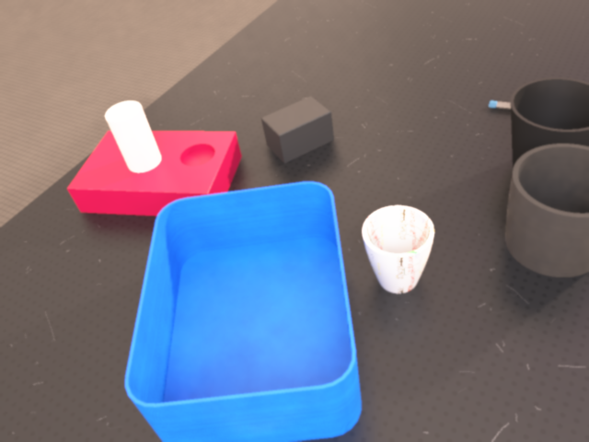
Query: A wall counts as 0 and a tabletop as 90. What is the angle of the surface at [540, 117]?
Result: about 10°
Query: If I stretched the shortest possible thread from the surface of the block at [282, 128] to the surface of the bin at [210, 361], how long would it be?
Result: about 12.7 cm
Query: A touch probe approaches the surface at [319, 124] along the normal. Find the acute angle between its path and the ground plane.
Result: about 0°
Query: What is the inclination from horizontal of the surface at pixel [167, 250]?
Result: about 90°
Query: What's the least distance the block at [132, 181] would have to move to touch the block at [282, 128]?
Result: about 3.5 cm
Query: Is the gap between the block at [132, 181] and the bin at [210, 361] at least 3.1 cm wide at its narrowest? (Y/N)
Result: Y
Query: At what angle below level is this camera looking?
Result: about 45°
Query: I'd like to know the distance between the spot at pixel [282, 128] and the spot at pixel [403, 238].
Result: about 21.2 cm
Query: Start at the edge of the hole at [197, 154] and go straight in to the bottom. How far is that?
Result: about 0.9 cm
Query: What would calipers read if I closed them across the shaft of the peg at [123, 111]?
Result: about 3.9 cm
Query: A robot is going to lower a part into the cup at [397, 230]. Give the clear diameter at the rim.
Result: about 5.4 cm
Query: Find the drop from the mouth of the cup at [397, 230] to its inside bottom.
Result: about 5.7 cm
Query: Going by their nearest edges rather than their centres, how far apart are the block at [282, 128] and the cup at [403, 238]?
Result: about 18.8 cm
